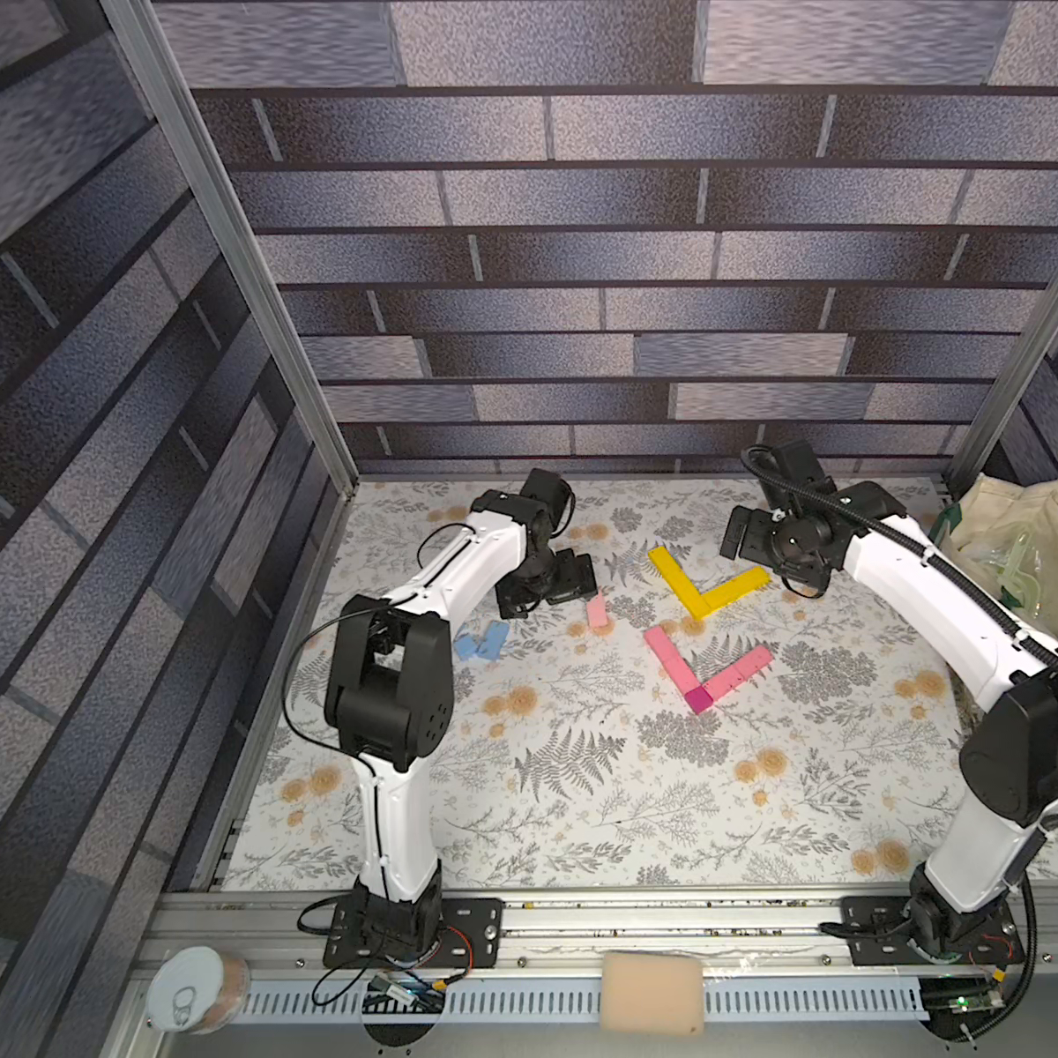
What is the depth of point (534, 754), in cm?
89.6
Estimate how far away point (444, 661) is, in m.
0.54
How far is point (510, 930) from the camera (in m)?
0.77
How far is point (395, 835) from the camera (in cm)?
59.8
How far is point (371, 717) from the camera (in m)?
0.54
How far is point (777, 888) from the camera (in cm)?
79.8
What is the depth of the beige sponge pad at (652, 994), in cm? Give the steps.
Physical size: about 12.1 cm
Edge pixels: (598, 994), (706, 994)
Size in the image = 706 - 598 = 108 px
Focal length: about 640 px
Depth = focal length * physical size / size in the image = 640 * 12.1 / 108 = 71.7 cm
